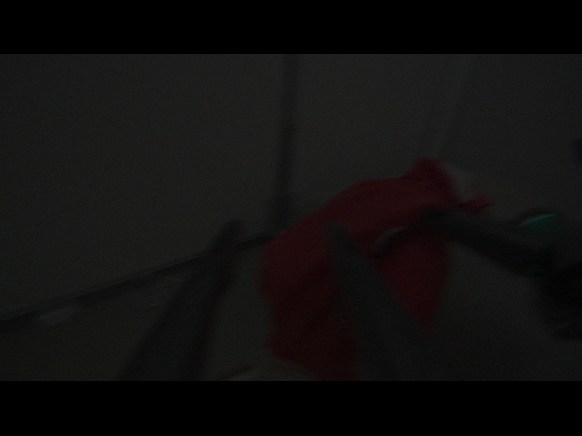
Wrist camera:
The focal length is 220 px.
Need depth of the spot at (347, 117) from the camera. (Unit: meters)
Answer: 0.932 m.
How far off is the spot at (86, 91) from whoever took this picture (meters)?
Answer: 0.445 m.
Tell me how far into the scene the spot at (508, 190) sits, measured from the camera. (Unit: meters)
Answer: 0.687 m.
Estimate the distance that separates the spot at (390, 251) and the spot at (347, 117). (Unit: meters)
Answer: 0.902 m.
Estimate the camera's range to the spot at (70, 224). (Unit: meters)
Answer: 0.520 m.
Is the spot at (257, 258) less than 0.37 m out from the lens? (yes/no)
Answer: No.
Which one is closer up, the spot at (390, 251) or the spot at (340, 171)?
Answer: The spot at (390, 251).
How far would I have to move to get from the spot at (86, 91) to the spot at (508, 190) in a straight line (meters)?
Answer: 1.172 m.
